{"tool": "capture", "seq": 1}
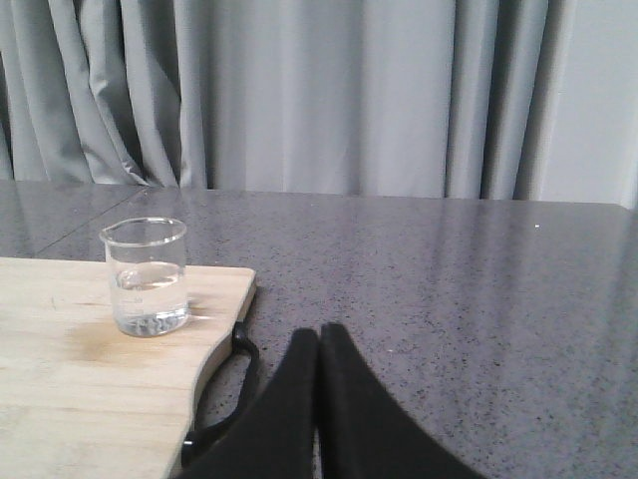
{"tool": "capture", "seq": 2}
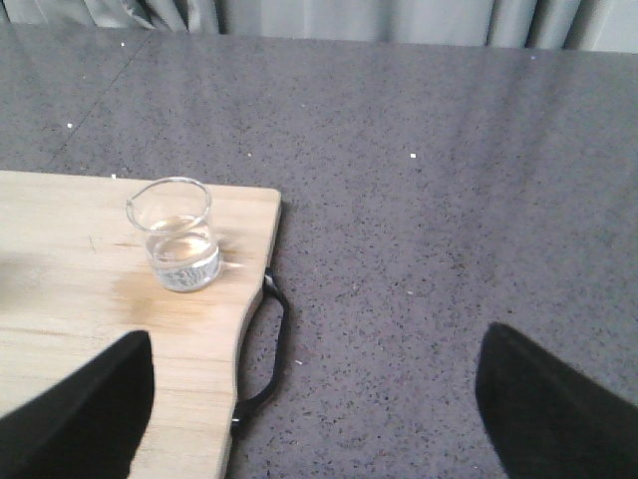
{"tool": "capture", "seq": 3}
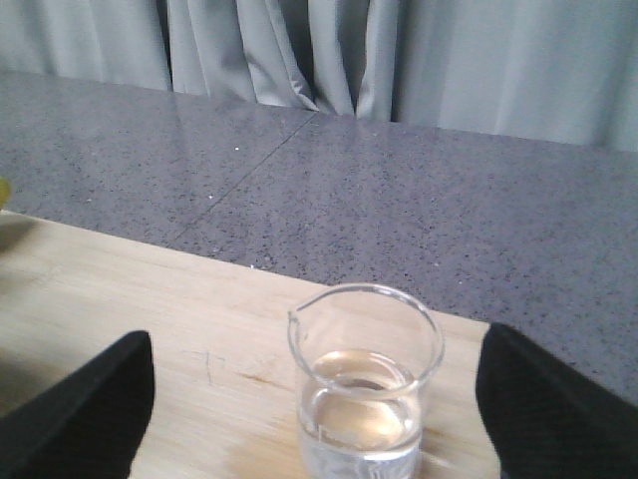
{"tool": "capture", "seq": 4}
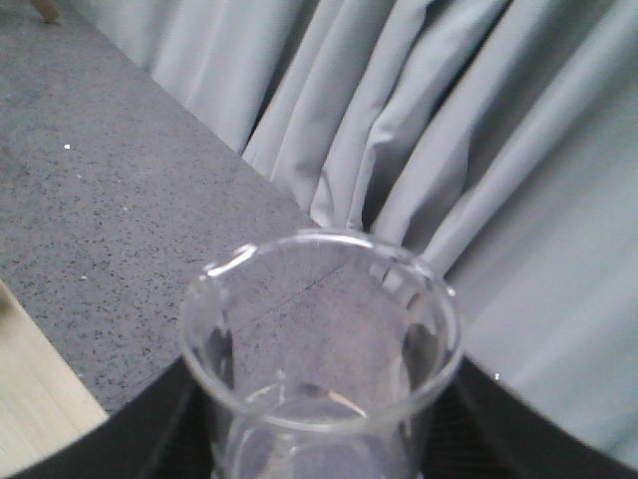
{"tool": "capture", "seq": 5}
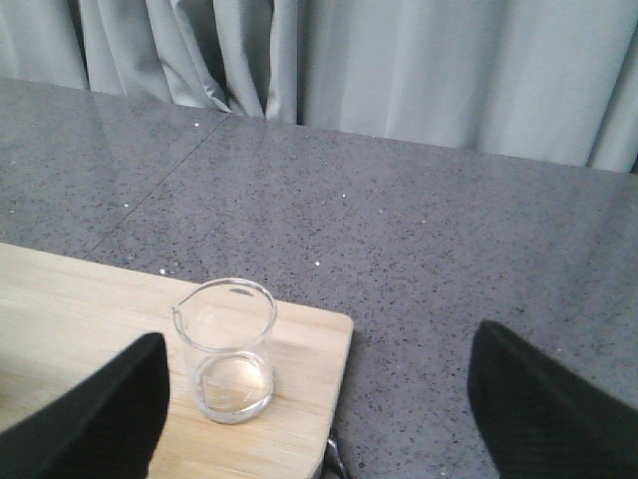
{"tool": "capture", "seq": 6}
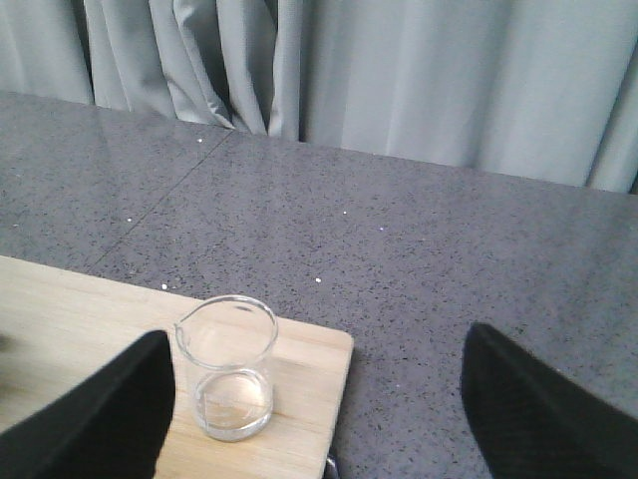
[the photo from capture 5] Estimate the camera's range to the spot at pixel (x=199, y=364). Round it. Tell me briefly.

0.23 metres.

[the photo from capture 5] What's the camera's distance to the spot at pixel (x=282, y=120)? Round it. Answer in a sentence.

I'd say 0.62 metres.

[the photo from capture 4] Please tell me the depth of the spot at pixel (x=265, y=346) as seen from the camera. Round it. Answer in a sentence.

I'd say 0.11 metres.

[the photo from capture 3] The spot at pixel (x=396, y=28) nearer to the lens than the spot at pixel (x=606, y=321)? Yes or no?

no

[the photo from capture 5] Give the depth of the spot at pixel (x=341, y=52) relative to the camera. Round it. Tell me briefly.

Around 0.58 metres.

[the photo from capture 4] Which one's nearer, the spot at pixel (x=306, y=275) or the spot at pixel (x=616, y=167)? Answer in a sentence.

The spot at pixel (x=306, y=275) is closer to the camera.

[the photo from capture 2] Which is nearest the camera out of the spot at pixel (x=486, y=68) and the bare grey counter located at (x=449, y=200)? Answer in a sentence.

I'd say the bare grey counter located at (x=449, y=200).

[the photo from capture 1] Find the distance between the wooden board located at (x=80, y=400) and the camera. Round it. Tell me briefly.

Around 0.24 metres.

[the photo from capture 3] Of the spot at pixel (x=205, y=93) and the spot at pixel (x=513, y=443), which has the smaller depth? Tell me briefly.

Should be the spot at pixel (x=513, y=443).

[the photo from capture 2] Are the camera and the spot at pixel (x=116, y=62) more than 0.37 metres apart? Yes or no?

yes

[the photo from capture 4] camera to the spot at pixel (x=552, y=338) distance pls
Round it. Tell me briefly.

0.46 metres or so.

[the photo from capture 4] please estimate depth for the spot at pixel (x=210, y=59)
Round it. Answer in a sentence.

It's 0.60 metres away.

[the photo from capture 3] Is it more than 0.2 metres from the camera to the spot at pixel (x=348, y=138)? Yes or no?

yes

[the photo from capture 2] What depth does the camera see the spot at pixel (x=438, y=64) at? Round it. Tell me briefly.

Estimated at 0.59 metres.

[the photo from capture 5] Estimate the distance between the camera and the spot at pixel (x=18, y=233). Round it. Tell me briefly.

Estimated at 0.40 metres.

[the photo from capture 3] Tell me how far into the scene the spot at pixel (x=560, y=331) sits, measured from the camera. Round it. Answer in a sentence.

It's about 0.27 metres away.

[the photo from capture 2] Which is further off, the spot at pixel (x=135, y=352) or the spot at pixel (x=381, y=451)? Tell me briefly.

Probably the spot at pixel (x=381, y=451).

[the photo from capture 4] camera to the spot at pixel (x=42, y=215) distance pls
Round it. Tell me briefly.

0.39 metres.

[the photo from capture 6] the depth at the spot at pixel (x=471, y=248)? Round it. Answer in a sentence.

Its depth is about 0.45 metres.

